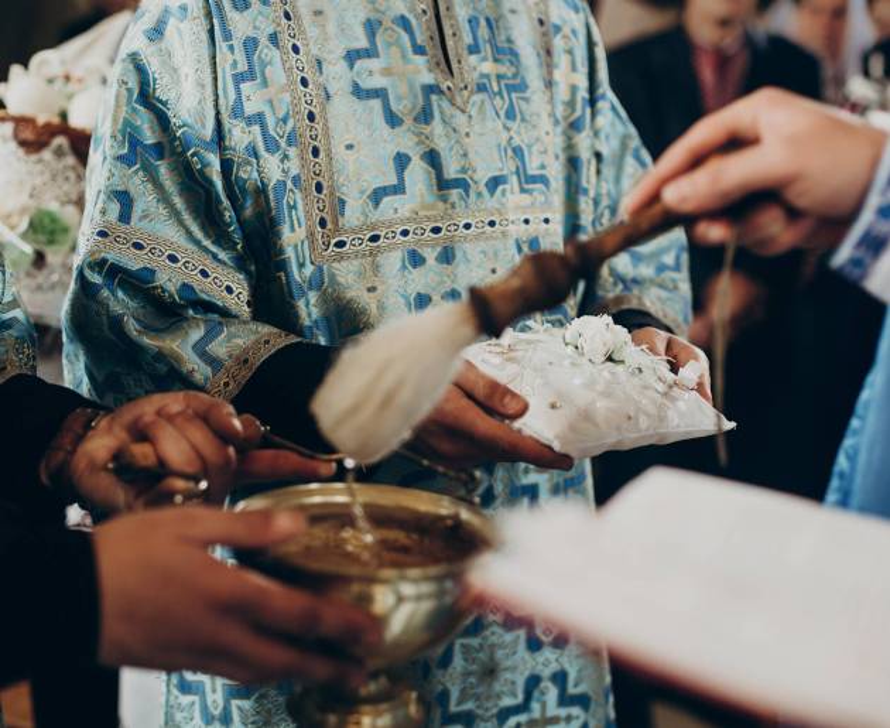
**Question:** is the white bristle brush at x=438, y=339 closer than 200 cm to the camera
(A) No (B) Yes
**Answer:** B

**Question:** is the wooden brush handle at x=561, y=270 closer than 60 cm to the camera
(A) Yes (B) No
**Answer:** B

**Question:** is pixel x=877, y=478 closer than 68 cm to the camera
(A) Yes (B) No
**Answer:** B

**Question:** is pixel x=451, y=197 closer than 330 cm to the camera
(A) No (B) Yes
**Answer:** B

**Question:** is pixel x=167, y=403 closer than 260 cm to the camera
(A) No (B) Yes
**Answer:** B

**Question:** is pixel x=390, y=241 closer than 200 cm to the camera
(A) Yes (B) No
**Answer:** A

